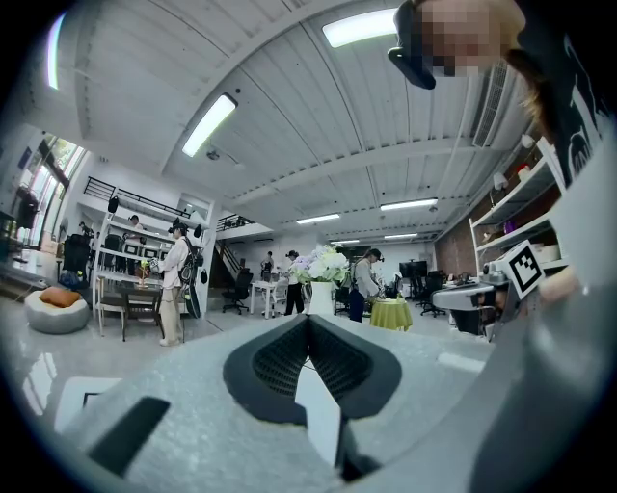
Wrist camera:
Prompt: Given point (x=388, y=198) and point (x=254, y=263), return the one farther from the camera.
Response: Point (x=254, y=263)

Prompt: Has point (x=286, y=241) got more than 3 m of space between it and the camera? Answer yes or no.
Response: Yes

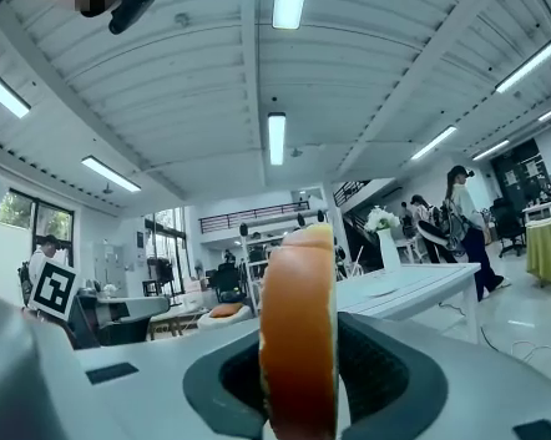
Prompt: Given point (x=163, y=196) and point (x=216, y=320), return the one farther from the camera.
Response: Point (x=163, y=196)

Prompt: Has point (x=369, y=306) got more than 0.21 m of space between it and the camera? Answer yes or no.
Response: Yes

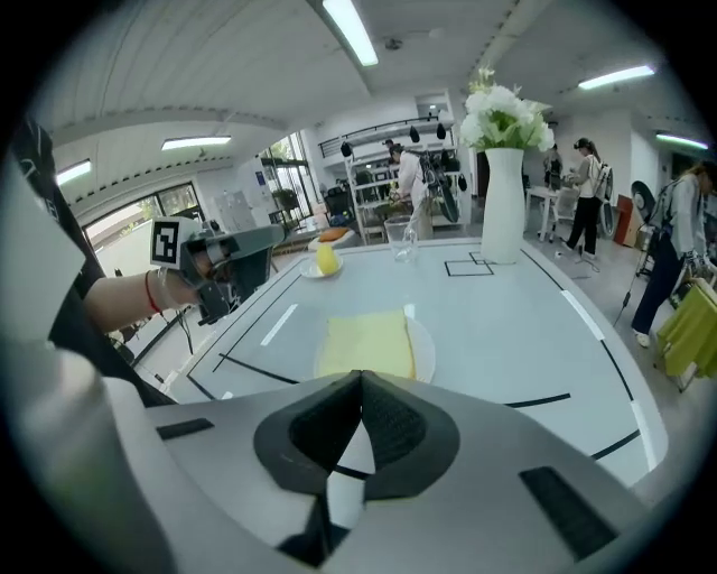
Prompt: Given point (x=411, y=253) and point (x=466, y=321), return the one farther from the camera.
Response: Point (x=411, y=253)

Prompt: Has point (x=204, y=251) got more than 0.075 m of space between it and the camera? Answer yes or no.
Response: Yes

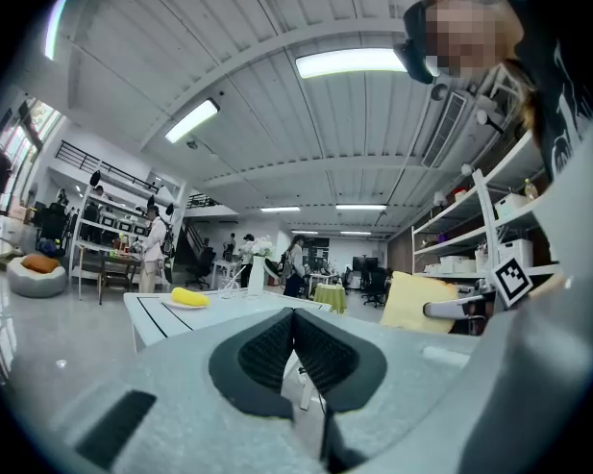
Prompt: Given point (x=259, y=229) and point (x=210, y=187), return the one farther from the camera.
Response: Point (x=259, y=229)

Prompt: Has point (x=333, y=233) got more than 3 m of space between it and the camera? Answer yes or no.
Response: Yes

